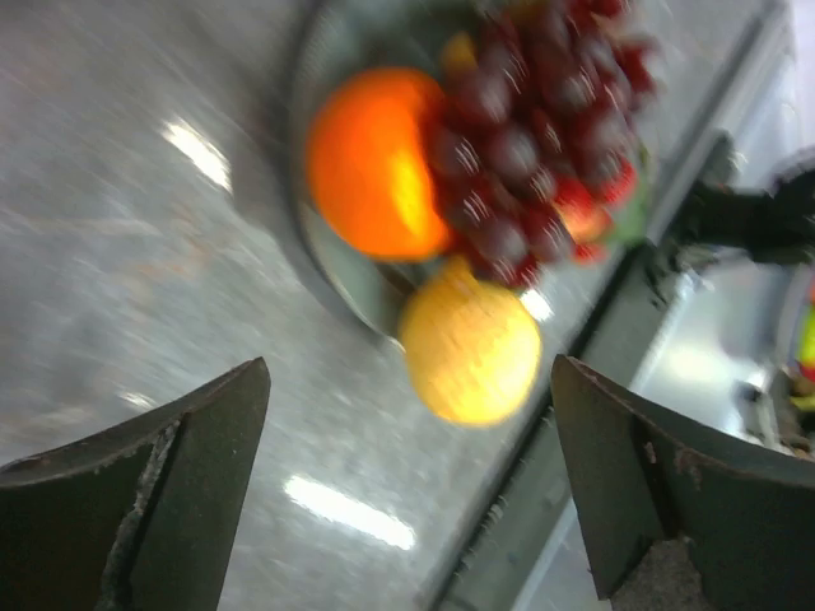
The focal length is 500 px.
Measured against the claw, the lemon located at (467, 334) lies right.
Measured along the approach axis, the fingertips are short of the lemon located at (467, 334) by 6.1 centimetres.
